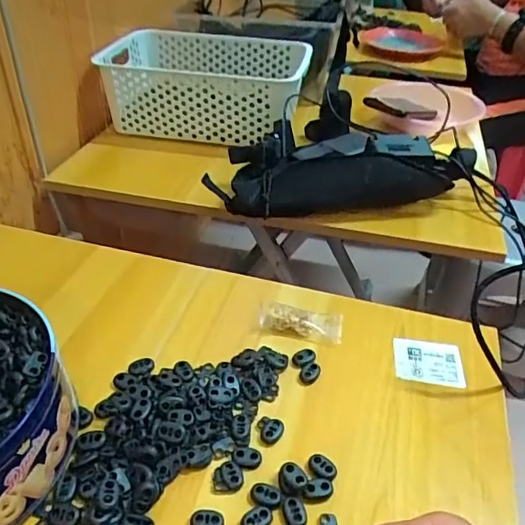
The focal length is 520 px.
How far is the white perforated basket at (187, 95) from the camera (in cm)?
89.9
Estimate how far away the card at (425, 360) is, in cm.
47.2
